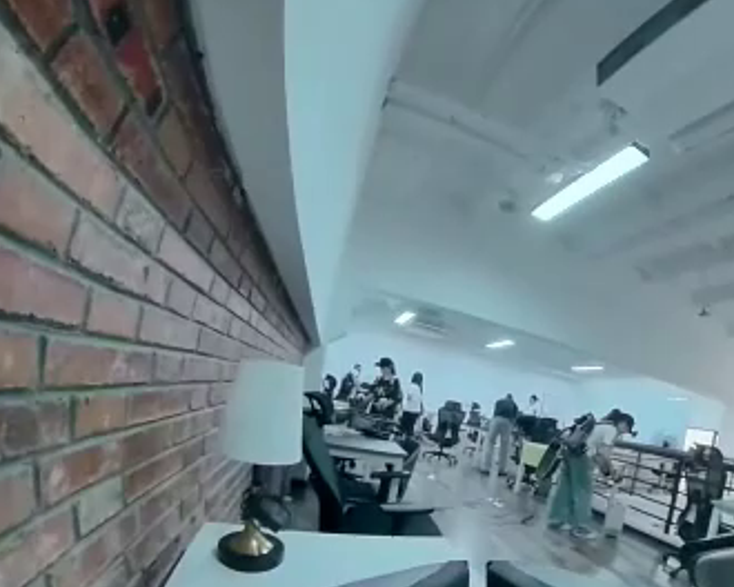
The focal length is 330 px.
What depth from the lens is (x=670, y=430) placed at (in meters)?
3.005

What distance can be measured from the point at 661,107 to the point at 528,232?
237.9cm

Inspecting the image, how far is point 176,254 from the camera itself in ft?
1.784

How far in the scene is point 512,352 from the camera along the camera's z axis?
14.628 feet

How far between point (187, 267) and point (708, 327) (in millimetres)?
5884

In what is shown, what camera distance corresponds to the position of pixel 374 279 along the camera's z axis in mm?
3410

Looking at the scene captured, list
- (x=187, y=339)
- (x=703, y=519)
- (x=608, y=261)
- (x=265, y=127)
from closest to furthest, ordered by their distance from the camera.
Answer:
(x=265, y=127) → (x=187, y=339) → (x=703, y=519) → (x=608, y=261)

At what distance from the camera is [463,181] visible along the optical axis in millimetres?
3093

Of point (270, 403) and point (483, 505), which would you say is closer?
point (270, 403)

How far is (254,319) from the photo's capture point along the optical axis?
3.731 feet

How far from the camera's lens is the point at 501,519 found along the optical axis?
255.0 centimetres

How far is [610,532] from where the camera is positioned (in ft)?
6.775

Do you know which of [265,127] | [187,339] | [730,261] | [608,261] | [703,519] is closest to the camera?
[265,127]

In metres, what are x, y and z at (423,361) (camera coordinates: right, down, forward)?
(0.770, 0.928, 4.621)

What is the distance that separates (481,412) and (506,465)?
0.856 meters

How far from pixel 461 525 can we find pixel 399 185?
3.270 meters

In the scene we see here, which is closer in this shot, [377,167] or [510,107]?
[510,107]

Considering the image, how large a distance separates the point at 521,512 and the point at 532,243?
120.81 inches

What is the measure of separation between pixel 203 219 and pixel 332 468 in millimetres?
1328

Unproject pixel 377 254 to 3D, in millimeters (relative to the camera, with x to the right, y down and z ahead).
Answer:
(92, -381, 3432)

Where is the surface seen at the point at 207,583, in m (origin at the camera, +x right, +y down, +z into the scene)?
(-0.298, 0.435, 0.421)

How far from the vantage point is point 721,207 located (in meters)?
2.110

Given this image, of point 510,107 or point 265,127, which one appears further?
point 510,107
